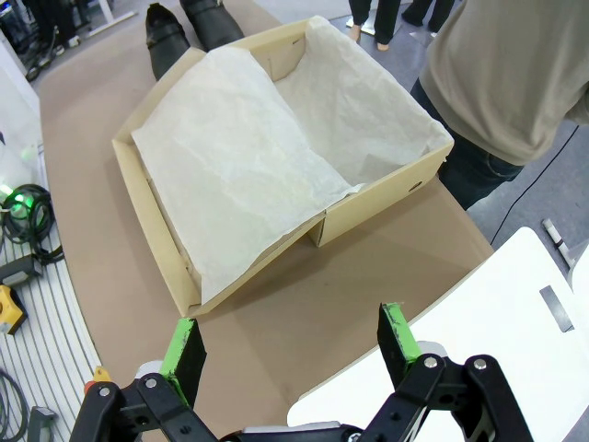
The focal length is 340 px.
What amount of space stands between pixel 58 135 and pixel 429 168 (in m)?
0.78

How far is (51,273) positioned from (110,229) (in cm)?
27.0

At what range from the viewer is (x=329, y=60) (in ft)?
1.59

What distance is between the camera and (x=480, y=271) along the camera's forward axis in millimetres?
288

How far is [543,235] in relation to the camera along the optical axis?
105.2 centimetres

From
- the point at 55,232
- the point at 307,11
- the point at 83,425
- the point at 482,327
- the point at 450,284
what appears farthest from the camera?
the point at 307,11

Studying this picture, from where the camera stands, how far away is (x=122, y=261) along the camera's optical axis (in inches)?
19.36

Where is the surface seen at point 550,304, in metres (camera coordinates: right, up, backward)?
(0.314, -0.087, -0.309)

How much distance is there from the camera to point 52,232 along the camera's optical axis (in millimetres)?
668

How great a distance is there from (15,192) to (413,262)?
35.33 inches

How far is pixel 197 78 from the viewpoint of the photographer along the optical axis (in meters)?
0.44

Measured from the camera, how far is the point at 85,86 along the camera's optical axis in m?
0.70

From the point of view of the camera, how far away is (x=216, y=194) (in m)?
0.42

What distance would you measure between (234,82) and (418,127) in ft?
0.82

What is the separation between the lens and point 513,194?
1141 millimetres

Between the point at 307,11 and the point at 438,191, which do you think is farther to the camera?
the point at 307,11

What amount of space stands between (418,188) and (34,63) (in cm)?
348.9

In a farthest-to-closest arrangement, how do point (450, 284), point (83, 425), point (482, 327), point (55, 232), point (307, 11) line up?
point (307, 11) > point (55, 232) > point (450, 284) > point (482, 327) > point (83, 425)

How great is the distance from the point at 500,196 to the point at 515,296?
1.03 meters

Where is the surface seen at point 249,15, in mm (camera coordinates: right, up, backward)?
(-106, 580, -768)

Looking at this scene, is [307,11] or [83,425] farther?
[307,11]

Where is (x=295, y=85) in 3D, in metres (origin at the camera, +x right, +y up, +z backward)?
(0.011, 0.254, -0.546)
